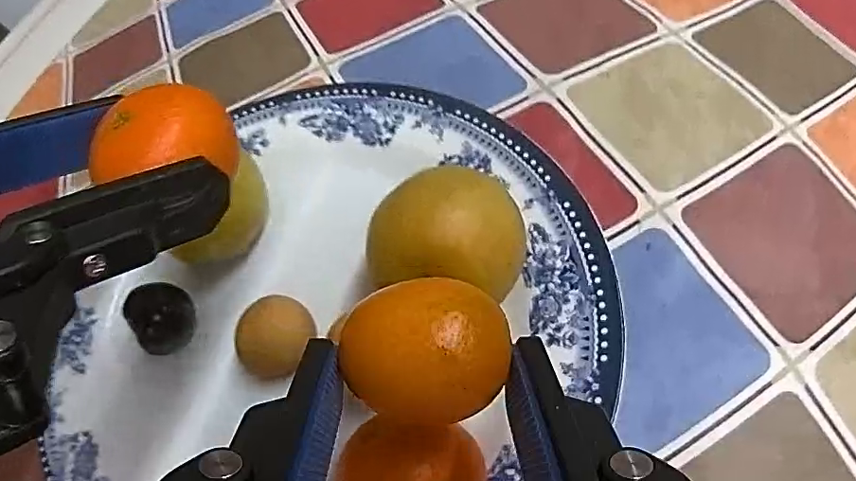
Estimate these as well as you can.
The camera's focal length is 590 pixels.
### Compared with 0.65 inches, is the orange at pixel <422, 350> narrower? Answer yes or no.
No.

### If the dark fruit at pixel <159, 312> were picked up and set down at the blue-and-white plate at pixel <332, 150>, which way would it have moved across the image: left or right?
right

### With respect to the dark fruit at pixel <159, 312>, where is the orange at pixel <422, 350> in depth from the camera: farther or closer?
closer

